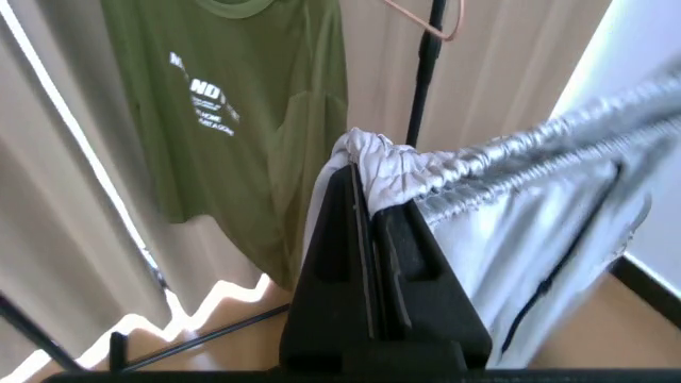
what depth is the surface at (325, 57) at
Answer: I'd estimate 30.2 centimetres.
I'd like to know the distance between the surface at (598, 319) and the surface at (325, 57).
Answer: They're about 128.1 centimetres apart.
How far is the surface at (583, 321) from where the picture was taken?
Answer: 108.5 centimetres, roughly.
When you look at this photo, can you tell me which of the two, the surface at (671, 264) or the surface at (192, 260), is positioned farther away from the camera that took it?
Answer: the surface at (671, 264)
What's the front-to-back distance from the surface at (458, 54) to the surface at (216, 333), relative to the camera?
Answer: The surface at (216, 333) is 13.6 centimetres farther back.
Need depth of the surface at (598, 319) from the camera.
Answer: 109.4 centimetres.
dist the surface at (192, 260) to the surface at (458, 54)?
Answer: 85.6 centimetres
